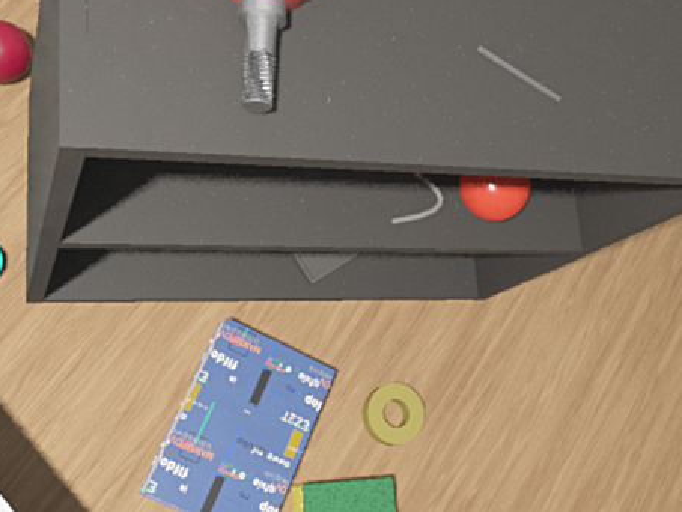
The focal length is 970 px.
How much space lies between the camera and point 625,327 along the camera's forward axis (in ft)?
4.086

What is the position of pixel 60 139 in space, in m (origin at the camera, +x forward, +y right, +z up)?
(0.580, -0.166, 0.069)

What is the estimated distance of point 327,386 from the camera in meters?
1.054

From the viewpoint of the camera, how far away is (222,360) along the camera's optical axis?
3.354 feet

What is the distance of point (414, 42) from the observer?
0.681 meters

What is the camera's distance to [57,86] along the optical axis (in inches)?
23.61

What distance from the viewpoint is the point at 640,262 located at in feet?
4.195

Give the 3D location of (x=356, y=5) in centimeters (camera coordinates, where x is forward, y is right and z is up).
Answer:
(67.2, 1.0, 17.5)

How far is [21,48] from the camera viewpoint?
1.010 metres

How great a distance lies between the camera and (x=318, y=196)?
2.877 ft

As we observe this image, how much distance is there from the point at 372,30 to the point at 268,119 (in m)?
0.107

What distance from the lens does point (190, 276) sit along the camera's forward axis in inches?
41.47

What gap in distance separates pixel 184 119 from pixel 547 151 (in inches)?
10.36

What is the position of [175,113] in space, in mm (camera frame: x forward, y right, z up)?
(608, -103, 89)
